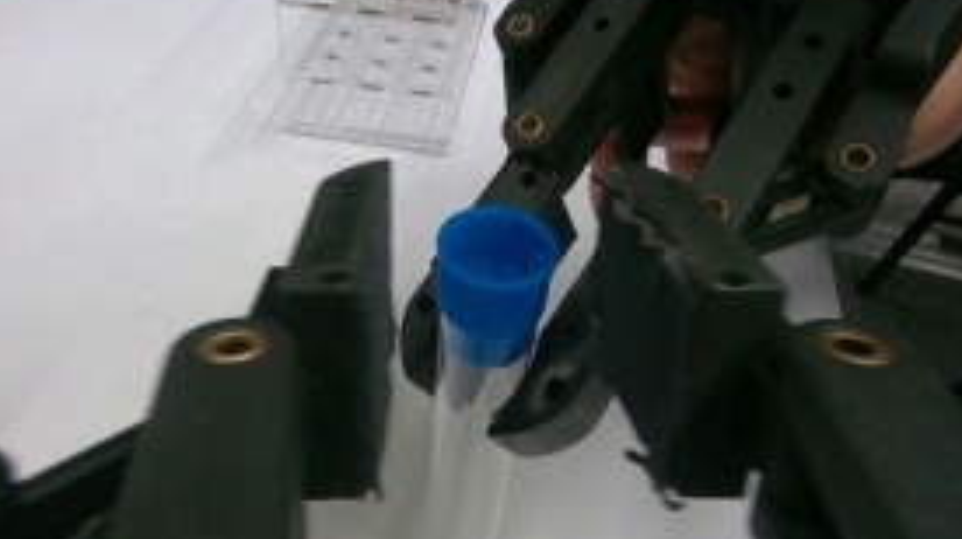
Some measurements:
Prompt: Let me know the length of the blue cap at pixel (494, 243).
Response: around 22 mm

